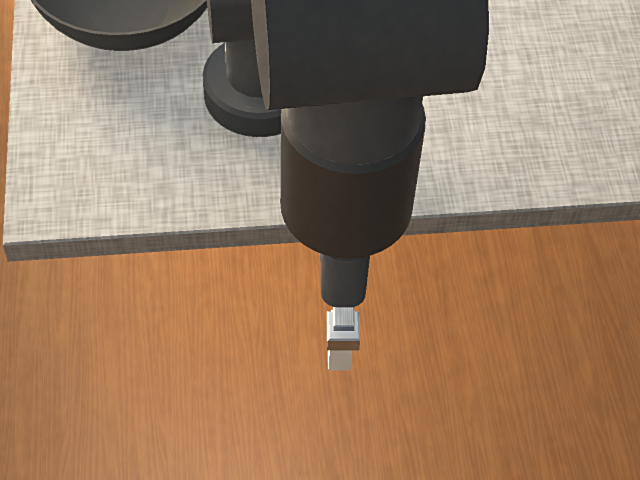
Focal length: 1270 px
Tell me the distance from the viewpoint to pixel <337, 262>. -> 646 mm
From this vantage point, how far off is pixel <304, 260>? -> 1998 mm
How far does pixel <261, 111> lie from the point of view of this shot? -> 1182 mm
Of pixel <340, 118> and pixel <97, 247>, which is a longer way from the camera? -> pixel <97, 247>
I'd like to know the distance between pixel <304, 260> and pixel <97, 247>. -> 867 mm
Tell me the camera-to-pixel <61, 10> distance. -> 1273 mm
